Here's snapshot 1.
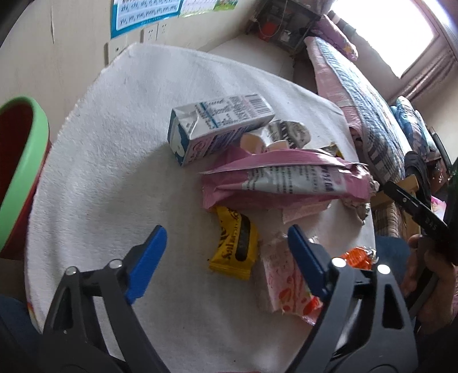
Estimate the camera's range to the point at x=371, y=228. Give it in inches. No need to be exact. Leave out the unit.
10
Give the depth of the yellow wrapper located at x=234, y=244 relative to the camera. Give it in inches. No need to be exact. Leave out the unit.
5
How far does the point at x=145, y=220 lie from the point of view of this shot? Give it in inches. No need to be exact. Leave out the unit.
6
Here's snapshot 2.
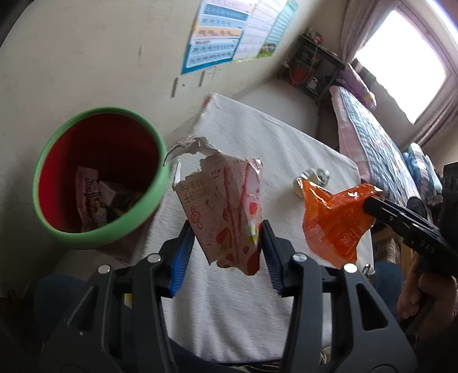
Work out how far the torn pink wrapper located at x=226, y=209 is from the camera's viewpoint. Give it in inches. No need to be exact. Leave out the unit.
4
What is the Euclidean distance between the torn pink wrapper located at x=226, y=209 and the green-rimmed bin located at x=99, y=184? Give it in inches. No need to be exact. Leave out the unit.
13
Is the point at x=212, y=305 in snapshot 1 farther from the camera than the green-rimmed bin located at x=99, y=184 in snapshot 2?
No
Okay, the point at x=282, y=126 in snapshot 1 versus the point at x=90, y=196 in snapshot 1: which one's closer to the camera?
point at x=90, y=196 in snapshot 1
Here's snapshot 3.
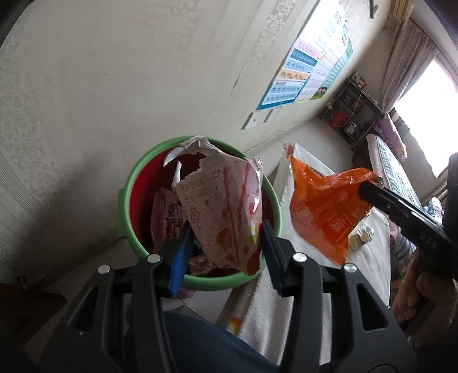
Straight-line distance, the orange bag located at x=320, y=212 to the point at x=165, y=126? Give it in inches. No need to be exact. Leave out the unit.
13
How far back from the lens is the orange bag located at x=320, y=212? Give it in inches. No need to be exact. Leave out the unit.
6
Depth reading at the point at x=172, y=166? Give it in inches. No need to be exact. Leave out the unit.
12
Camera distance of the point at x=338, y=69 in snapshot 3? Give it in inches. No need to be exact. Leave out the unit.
40
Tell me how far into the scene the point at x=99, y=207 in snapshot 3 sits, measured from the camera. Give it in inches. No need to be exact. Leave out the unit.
14
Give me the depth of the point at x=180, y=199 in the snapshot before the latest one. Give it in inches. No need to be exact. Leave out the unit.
4
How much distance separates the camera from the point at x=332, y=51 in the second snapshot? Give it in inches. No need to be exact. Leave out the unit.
64
